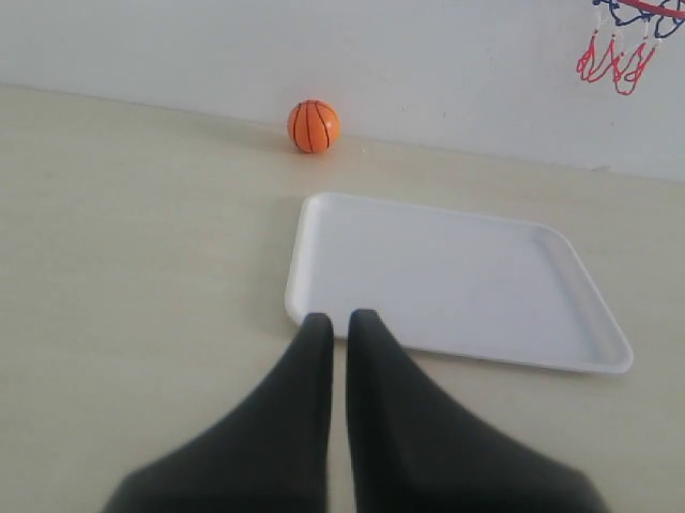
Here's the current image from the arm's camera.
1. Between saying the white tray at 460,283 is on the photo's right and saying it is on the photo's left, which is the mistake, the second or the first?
the second
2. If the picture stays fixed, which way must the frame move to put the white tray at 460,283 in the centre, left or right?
right
